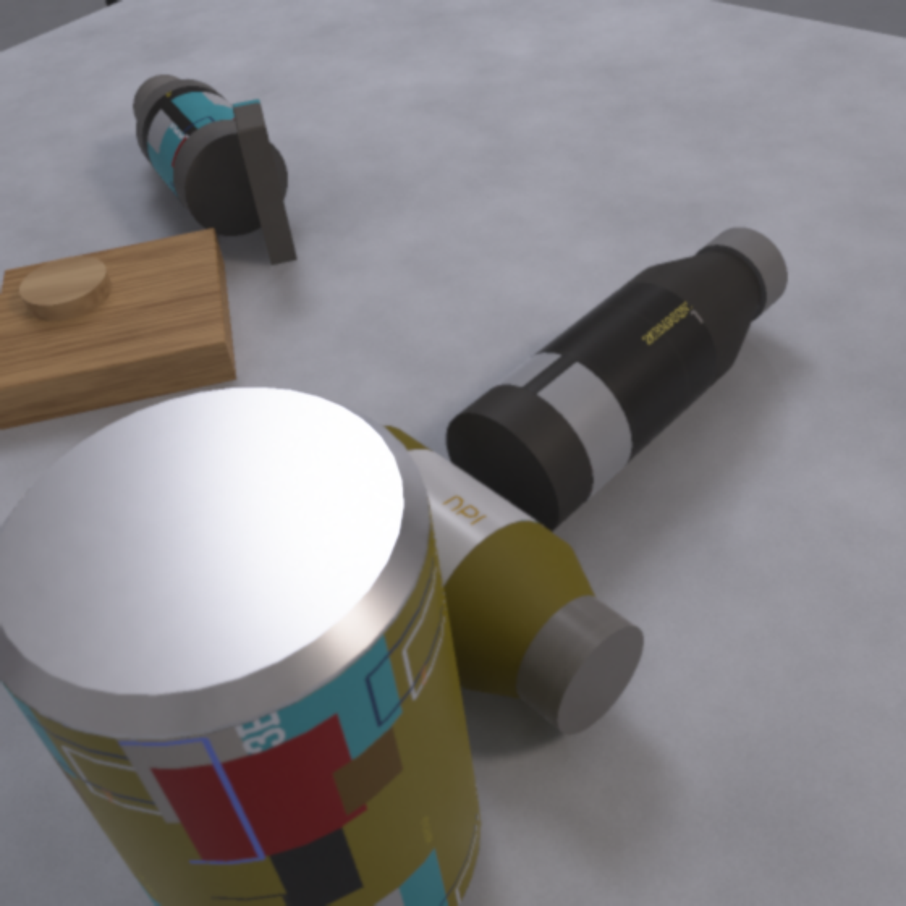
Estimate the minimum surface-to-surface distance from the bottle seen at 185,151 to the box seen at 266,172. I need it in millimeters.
6

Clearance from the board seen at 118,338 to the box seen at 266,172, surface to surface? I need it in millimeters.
19

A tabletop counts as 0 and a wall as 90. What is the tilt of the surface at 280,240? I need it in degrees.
90

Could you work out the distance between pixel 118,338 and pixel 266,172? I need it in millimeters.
87

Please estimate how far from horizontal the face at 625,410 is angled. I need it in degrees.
59

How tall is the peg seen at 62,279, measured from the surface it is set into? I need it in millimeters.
7

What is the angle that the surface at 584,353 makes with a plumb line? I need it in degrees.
87

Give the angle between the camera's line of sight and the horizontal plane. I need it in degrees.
43

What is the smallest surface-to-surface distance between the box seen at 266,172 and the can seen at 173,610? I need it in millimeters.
214

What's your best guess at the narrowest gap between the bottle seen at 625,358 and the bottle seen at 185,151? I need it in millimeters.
171

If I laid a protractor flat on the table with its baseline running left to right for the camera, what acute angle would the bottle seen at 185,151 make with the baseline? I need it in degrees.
60

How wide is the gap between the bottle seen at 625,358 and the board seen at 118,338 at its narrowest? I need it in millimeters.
102

